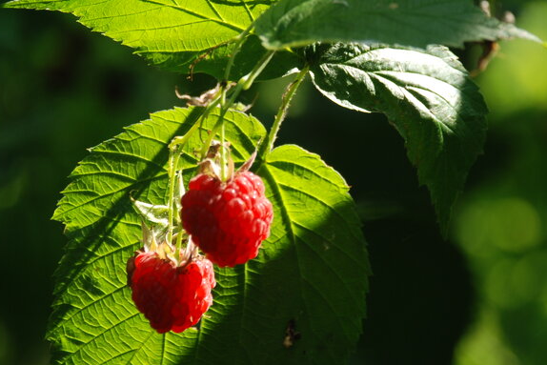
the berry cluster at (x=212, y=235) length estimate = 1.2 inches.
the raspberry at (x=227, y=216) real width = 0.6 inches.
